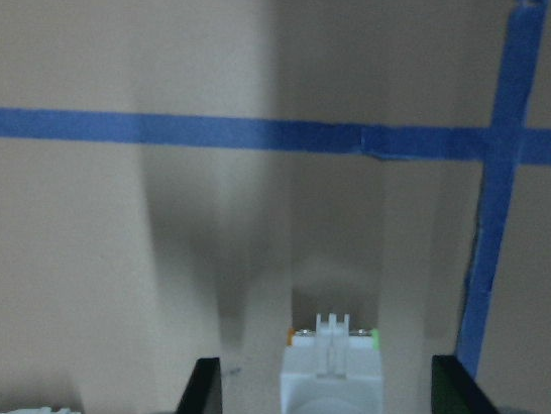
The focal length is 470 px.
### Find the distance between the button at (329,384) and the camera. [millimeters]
132

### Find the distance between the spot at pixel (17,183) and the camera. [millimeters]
164

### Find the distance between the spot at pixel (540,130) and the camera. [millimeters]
137

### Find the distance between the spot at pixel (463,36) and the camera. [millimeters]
131

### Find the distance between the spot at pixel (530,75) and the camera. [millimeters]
132

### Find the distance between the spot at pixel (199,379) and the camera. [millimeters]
136

